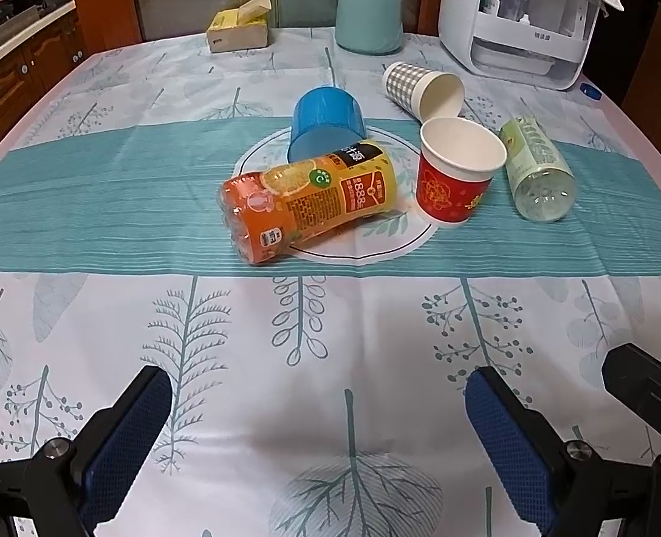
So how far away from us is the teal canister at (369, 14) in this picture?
About 47.6 centimetres

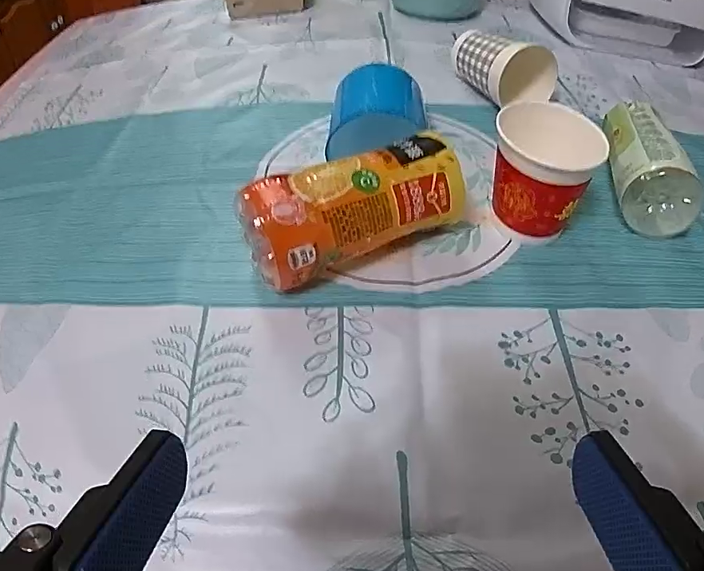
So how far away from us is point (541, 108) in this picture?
About 28.1 centimetres

